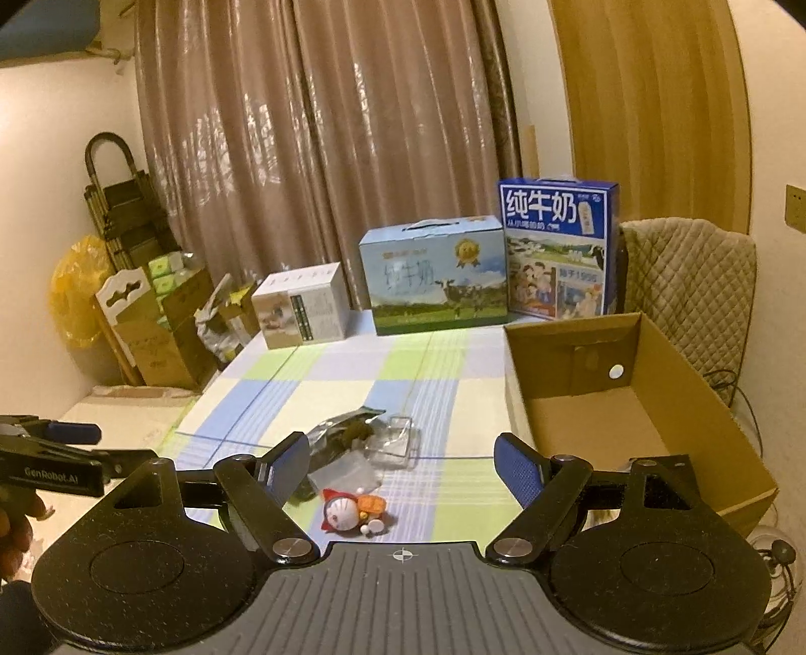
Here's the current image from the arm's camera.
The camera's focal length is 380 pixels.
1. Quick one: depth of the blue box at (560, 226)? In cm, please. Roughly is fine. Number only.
62
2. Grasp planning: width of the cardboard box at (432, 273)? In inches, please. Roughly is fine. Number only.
11
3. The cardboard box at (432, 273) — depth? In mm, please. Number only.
704
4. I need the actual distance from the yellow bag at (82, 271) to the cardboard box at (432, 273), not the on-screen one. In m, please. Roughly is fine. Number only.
1.48
